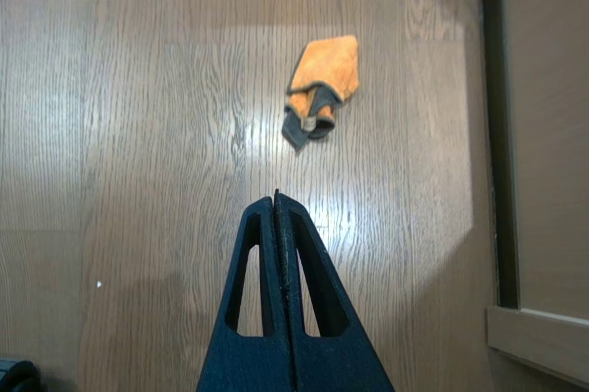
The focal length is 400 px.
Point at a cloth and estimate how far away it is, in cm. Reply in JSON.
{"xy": [324, 81], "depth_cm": 57.5}
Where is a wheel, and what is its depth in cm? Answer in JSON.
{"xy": [3, 377], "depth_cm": 49.2}
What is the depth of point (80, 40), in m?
0.636
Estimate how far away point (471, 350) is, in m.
0.587
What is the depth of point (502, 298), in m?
0.578
